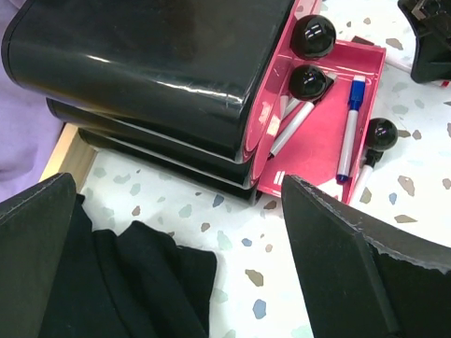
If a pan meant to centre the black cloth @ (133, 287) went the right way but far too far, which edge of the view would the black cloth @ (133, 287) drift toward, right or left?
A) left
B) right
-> B
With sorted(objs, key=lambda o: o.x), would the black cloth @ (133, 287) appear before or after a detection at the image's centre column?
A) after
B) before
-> B
